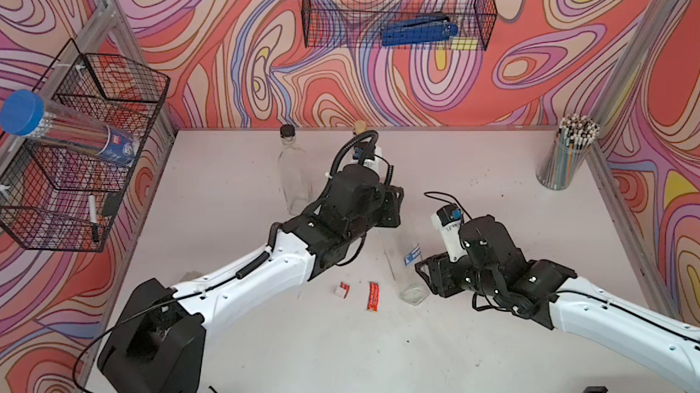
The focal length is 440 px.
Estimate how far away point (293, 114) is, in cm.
122.2
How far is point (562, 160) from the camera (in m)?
1.030
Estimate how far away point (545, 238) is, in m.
1.015
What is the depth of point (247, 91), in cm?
117.0
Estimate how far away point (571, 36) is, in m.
1.047
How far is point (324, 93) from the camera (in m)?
1.169
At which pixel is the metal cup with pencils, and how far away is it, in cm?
(576, 132), 96.8 cm
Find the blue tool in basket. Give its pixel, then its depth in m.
(420, 30), 0.829 m
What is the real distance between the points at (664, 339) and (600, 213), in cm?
64.1
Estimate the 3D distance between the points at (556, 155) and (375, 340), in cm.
58.8
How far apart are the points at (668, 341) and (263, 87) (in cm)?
99.0
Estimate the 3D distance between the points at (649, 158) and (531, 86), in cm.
32.2
